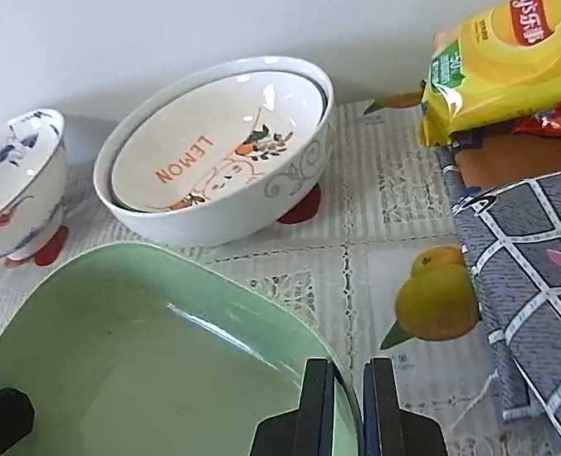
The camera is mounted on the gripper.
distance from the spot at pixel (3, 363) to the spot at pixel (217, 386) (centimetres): 8.6
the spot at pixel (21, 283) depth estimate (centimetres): 43.4
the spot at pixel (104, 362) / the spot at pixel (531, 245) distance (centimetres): 21.3
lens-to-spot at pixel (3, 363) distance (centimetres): 16.8
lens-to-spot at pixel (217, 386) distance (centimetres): 15.4
